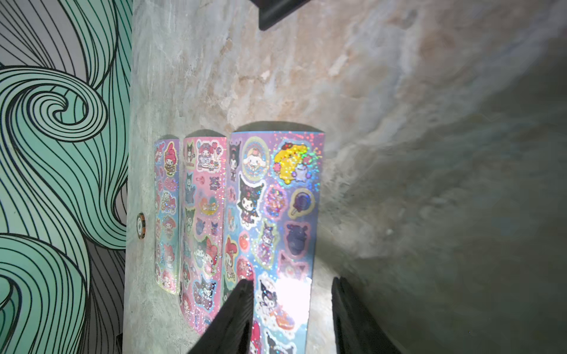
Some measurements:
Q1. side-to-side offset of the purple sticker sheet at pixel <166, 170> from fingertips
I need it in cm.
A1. left by 14.0

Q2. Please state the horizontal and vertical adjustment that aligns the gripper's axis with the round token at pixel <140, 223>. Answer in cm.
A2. left by 24.2 / down by 12.1

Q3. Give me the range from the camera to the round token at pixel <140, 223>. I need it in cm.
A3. 32.2

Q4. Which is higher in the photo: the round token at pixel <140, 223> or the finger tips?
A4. the round token at pixel <140, 223>

